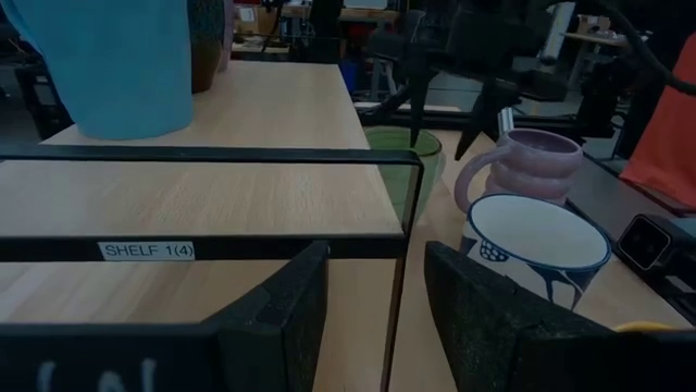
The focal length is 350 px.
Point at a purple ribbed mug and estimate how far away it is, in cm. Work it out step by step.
Position in the image: (535, 159)
Edge pixels: (460, 172), (581, 163)
Size in pixels = √((581 − 460)² + (172 − 163)²) = 121 px
True size ≈ 12.2 cm
Depth = focal length × true size / size in pixels = 350 × 12.2 / 121 = 35.3 cm
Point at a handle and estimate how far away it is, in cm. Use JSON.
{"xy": [494, 156], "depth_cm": 37.2}
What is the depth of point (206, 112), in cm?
26.4
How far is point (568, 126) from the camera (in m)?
0.75
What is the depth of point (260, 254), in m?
0.14
